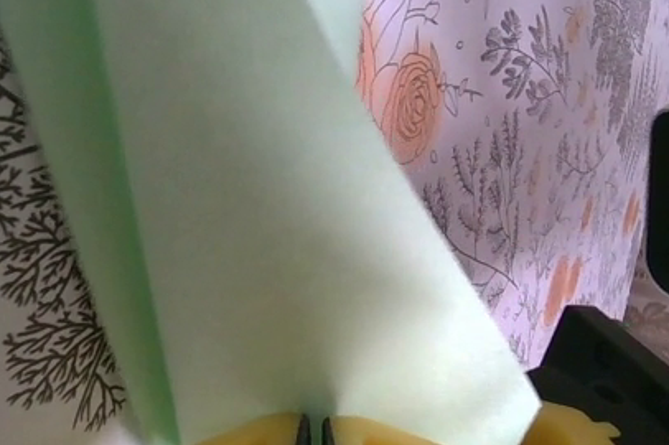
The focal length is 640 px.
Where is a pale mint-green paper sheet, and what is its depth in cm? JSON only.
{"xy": [308, 290], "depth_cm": 8.5}
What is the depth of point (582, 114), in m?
0.301
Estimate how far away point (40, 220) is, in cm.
7.7
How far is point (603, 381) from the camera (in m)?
0.146
